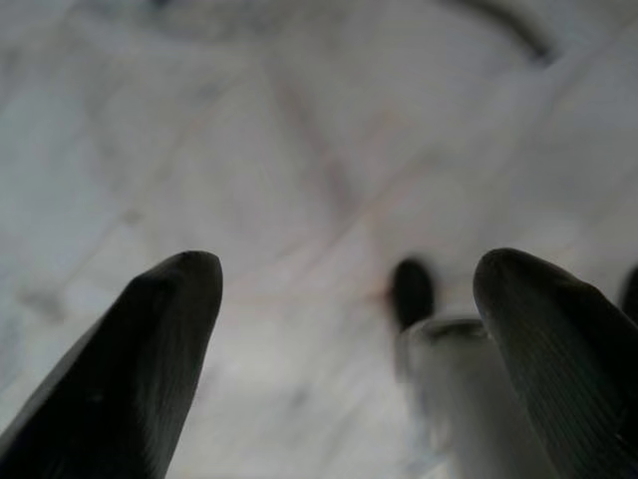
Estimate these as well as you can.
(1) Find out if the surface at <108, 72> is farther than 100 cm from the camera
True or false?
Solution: false
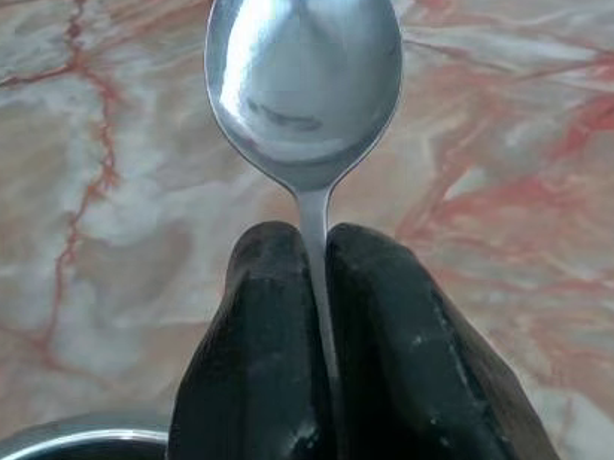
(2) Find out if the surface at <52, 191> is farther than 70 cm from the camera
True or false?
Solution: false
